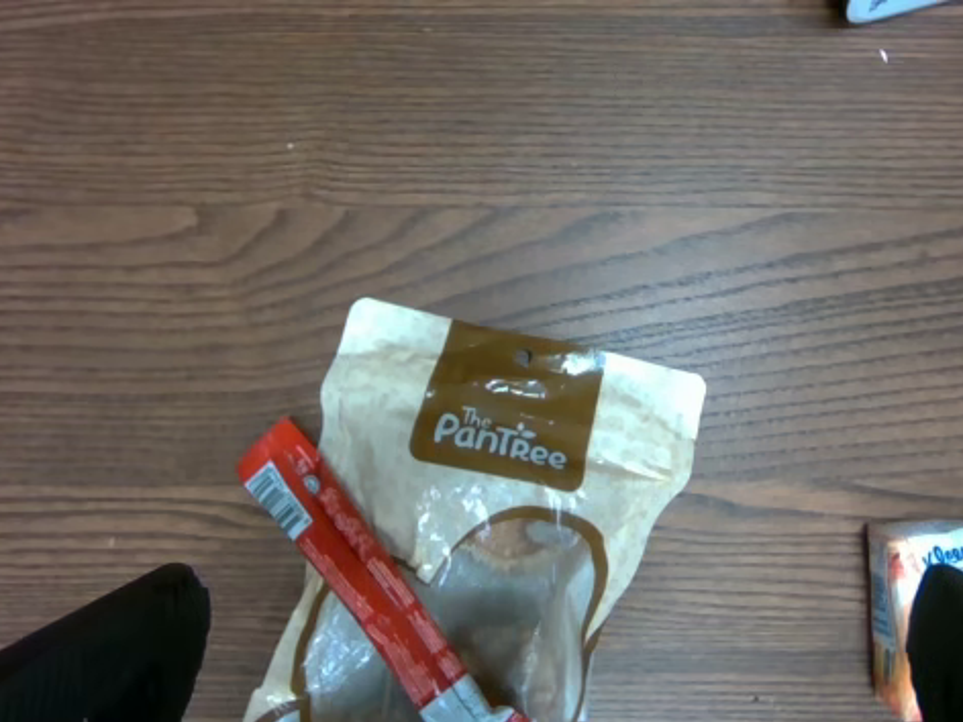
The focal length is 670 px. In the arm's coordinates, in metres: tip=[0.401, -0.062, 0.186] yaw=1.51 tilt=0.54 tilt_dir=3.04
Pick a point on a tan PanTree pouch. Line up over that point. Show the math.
Tan PanTree pouch: pixel (507, 447)
Going straight down, the gripper lands at: (532, 492)
Error right in the image ≈ -0.010 m
Error up in the image ≈ 0.017 m
Image right, in the arm's axes = (cos(yaw), sin(yaw)) = (cos(1.51), sin(1.51)) = (0.061, 0.998)
Image up, in the arm's axes = (-sin(yaw), cos(yaw)) = (-0.998, 0.061)
Move = error right × image right + error up × image up = -0.010 × (0.061, 0.998) + 0.017 × (-0.998, 0.061) = (-0.018, -0.009) m
New position = tip + move = (0.401, -0.062) + (-0.018, -0.009) = (0.383, -0.071) m
Length of the move = √((-0.018)² + (-0.009)²) = 0.02012 m
Lined up to begin with (within 0.02 m)? 0.02012 ≥ 0.02, so no
